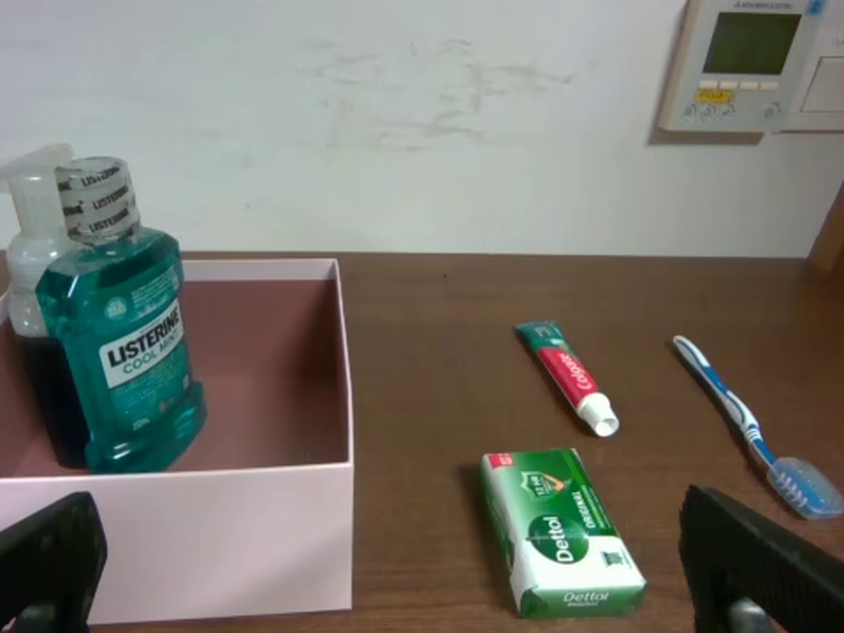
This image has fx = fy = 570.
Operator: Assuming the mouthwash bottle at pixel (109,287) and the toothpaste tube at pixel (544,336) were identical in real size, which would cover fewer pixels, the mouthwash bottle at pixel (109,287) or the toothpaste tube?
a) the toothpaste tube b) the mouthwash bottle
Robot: a
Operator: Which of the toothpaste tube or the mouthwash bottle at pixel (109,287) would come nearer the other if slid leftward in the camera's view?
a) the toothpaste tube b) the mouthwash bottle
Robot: a
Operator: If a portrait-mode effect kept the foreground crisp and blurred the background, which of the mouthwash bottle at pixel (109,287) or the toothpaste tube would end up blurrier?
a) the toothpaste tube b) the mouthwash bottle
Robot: a
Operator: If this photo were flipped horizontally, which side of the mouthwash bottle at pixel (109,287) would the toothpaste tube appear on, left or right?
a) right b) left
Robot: b
